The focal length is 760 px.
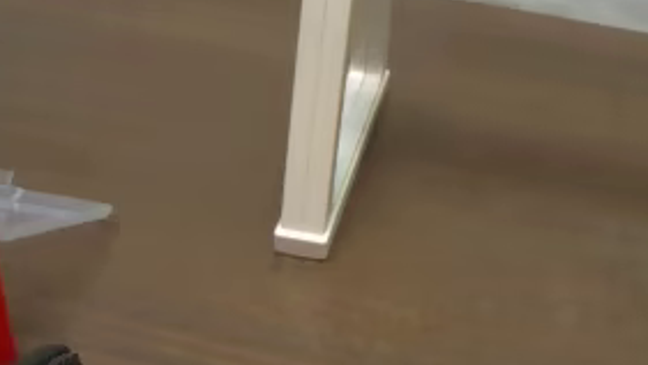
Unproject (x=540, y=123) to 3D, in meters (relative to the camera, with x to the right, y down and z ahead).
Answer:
(0.137, -0.037, 0.462)

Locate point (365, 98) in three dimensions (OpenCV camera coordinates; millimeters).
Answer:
(26, -50, 448)

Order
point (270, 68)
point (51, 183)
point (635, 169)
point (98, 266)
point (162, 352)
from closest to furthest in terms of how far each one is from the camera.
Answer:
point (162, 352), point (98, 266), point (51, 183), point (635, 169), point (270, 68)

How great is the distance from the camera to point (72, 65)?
1.611ft

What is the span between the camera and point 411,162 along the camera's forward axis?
16.82 inches

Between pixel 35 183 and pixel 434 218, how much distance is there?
19.9cm

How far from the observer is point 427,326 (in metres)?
0.333

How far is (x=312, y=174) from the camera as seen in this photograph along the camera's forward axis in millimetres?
342

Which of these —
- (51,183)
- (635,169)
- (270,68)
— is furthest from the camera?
(270,68)

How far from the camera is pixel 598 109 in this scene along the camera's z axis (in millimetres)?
480

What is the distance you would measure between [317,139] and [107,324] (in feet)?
0.373

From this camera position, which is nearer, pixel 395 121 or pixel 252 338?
pixel 252 338

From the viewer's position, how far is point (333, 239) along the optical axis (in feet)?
1.230

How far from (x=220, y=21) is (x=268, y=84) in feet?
0.300

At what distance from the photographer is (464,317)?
0.338 m

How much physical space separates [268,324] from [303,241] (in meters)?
0.042

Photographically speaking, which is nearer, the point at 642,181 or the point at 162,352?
the point at 162,352

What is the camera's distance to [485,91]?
49.3 cm

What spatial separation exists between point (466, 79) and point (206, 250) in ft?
0.739

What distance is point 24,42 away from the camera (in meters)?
0.511

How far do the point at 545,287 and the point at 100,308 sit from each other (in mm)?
197

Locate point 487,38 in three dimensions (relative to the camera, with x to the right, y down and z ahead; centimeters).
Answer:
(12.3, -10.8, 55.0)
